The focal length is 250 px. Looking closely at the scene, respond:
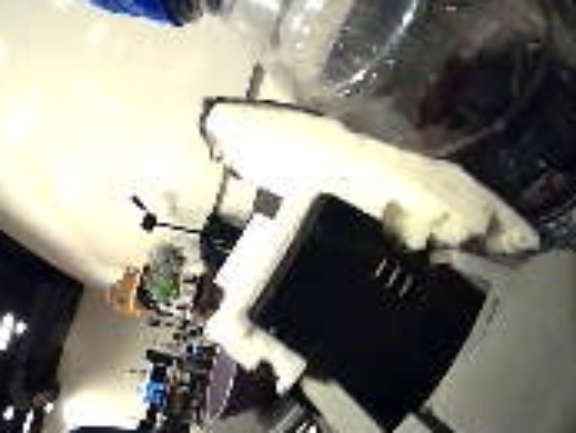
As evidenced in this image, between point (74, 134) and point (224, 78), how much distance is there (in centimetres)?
73.8

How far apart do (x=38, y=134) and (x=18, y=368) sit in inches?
186.22

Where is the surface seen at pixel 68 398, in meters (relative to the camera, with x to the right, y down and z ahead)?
(-4.518, 4.071, 3.344)

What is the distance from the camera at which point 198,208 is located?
1.301m

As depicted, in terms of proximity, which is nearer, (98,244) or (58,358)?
(98,244)

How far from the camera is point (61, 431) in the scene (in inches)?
113.41

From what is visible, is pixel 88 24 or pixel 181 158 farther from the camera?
pixel 181 158

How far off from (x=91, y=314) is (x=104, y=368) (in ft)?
4.330

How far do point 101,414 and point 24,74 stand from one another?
6445 mm

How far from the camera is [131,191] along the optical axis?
1205 millimetres

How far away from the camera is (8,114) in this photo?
669 mm

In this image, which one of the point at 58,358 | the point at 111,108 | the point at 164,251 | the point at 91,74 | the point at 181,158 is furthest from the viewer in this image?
the point at 58,358

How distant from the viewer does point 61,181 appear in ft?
3.722

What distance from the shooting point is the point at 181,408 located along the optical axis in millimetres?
3970

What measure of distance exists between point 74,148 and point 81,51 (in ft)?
1.809

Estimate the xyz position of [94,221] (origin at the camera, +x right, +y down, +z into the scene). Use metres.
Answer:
(-1.431, 0.003, 1.578)

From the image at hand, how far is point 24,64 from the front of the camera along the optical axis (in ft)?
1.691

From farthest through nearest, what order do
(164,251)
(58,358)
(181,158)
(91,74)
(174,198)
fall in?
(58,358) > (164,251) > (174,198) > (181,158) > (91,74)

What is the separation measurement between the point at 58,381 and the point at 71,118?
249.93 inches

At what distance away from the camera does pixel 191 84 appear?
0.700m

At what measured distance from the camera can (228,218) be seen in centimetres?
134.0

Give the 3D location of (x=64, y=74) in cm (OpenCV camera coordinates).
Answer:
(-69.1, -52.7, 59.7)
